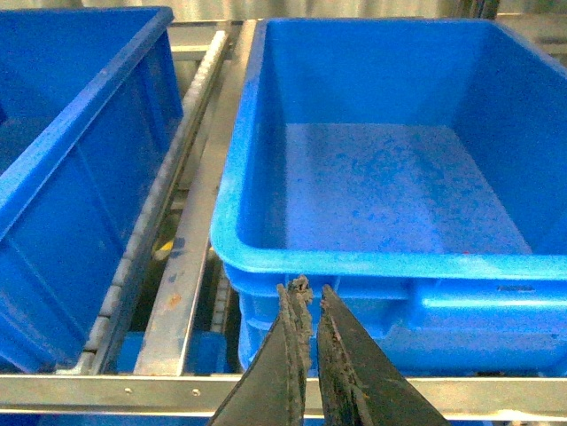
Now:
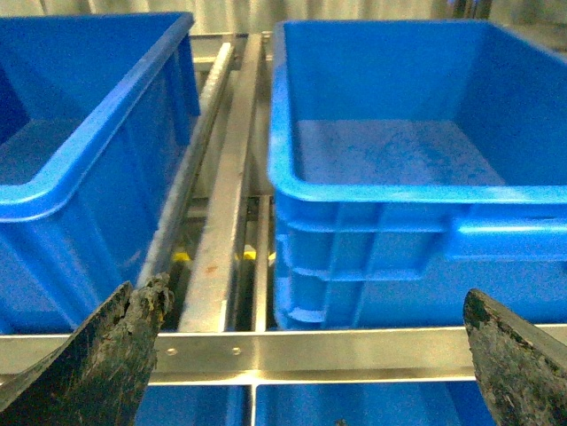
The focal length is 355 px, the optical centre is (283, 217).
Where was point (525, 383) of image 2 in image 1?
on the gripper
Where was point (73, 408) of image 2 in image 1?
on the gripper
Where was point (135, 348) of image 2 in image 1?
on the gripper
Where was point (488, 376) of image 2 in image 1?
on the gripper
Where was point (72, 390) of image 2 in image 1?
on the gripper
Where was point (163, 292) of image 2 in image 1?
on the gripper
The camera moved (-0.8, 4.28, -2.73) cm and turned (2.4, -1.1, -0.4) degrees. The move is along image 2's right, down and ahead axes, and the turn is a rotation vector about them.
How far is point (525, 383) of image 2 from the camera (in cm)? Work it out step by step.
In image 1: it moves with the camera, so can't triangulate
Depth by eye ~ 7.6 cm
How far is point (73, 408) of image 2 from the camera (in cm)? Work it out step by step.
In image 1: it moves with the camera, so can't triangulate
Depth by eye ~ 6.5 cm
